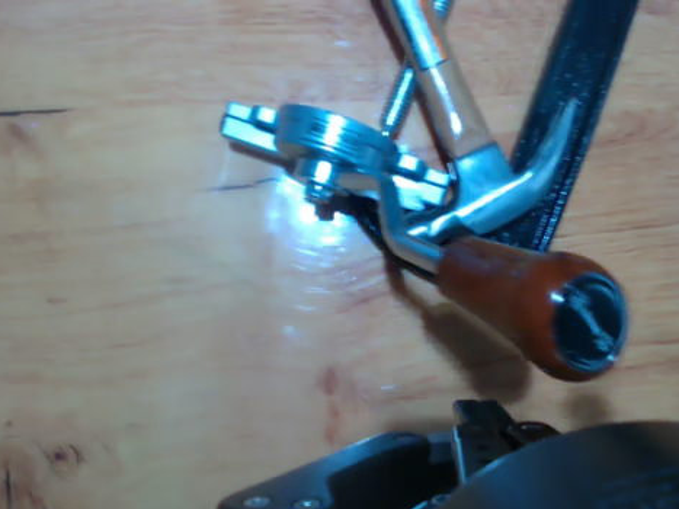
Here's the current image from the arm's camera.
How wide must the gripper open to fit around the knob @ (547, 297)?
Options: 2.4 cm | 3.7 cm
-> 3.7 cm
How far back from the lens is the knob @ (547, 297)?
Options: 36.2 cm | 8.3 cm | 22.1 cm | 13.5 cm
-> 22.1 cm
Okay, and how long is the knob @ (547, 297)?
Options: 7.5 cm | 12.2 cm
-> 7.5 cm
